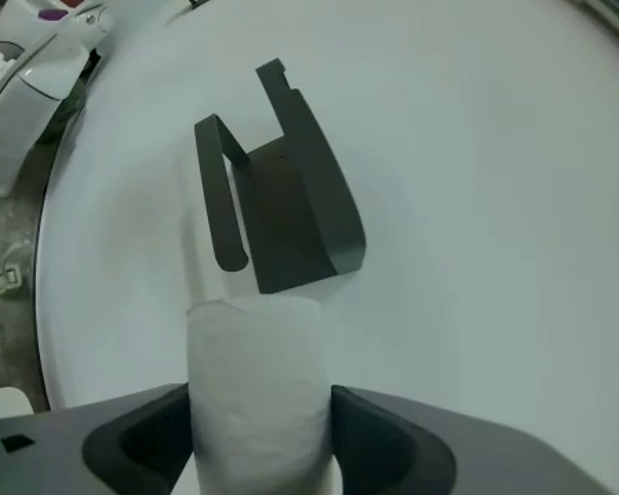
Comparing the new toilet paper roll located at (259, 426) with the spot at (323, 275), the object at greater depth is the spot at (323, 275).
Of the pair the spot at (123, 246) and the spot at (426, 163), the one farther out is the spot at (123, 246).
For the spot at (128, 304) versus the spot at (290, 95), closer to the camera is the spot at (290, 95).
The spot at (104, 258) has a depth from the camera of 10.9 inches.
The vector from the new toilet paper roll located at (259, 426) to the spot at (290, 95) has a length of 7.1 inches.
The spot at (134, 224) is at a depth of 10.6 inches.
